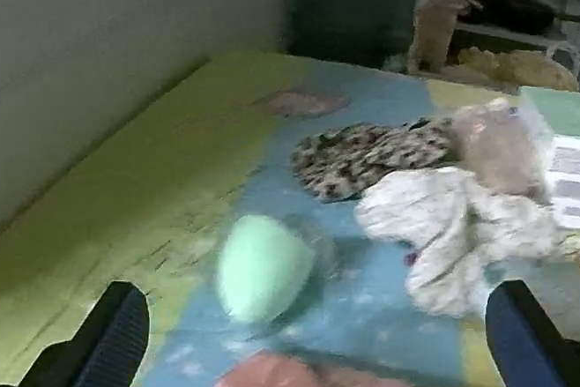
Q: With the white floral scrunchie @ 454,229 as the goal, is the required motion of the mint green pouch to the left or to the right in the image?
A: right
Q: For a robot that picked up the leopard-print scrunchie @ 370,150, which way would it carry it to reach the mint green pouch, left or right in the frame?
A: left
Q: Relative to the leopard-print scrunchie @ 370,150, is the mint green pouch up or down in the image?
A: down
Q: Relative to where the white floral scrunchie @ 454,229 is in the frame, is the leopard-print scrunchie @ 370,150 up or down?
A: up
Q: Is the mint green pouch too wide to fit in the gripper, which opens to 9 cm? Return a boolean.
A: false
